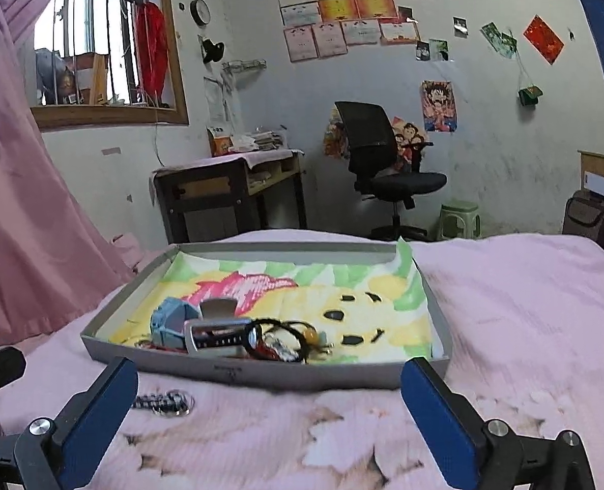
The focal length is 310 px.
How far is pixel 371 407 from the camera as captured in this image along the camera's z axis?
200 millimetres

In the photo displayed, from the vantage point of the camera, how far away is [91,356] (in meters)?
0.250

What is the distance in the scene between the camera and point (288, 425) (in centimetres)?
19.2

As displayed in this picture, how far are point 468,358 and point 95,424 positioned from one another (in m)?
0.290

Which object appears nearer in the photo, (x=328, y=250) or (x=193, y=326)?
(x=193, y=326)

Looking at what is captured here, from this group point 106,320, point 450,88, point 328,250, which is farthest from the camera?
point 450,88

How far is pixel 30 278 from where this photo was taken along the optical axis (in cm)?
45.9

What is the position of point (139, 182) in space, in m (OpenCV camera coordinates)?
(-0.600, -0.245, 1.042)

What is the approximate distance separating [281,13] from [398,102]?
1065mm

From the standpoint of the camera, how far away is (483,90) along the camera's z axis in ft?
5.764

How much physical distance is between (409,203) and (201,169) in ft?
3.977

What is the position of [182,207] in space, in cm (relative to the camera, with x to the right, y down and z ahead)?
(-46.3, -15.5, 116.1)

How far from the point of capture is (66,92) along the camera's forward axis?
71.3 centimetres

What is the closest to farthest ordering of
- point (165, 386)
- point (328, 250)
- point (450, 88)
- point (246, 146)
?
point (165, 386) → point (328, 250) → point (246, 146) → point (450, 88)

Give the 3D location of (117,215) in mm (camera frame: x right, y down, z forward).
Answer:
(-615, -110, 921)

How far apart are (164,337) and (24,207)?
548 millimetres

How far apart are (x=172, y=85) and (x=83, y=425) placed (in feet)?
5.167

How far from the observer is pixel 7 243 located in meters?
0.410

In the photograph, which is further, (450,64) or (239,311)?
(450,64)

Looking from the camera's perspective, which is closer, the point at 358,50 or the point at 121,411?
the point at 121,411

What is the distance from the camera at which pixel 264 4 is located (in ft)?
5.972

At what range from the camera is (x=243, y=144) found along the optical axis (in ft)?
5.395

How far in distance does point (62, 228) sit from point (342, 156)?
185.9cm
